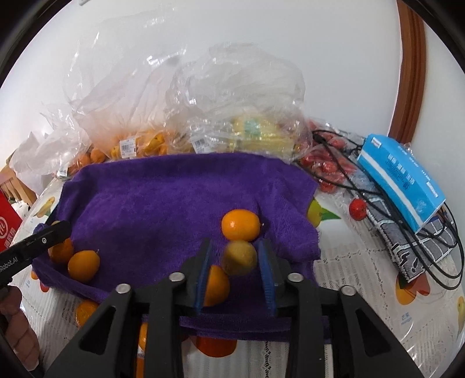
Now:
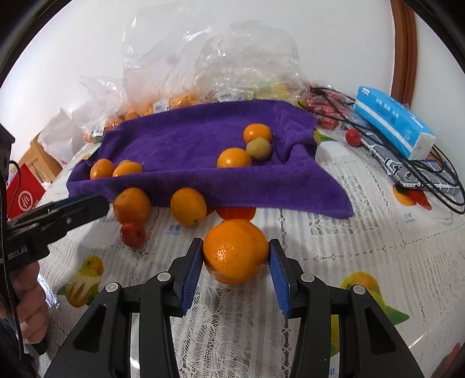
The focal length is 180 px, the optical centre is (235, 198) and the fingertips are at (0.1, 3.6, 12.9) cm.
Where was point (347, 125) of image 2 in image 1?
[352, 191]
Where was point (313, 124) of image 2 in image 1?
[312, 193]
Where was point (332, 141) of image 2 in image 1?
[333, 218]
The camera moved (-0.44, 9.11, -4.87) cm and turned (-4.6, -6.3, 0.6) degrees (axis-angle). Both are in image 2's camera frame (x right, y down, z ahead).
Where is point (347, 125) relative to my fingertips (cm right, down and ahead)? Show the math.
Match in image 1: (352, 191)
Lens distortion: too large to triangulate
Depth ~ 23.9 cm
Right of the camera ~ 18.5 cm
Down from the camera ~ -12.1 cm
From the fingertips = (right, down, depth) - fingertips = (18.5, -12.1, 23.9) - (0.1, 3.6, 12.9) = (18.4, -15.7, 11.0) cm
Is that point where the fingertips would close? no
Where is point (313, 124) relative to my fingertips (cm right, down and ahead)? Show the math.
Match in image 1: (312, 193)
Lens distortion: too large to triangulate
Depth ~ 24.3 cm
Right of the camera ~ 12.0 cm
Down from the camera ~ -11.4 cm
From the fingertips = (right, down, depth) - fingertips = (12.0, -11.4, 24.3) - (0.1, 3.6, 12.9) = (11.9, -15.0, 11.4) cm
Is that point where the fingertips would close? no
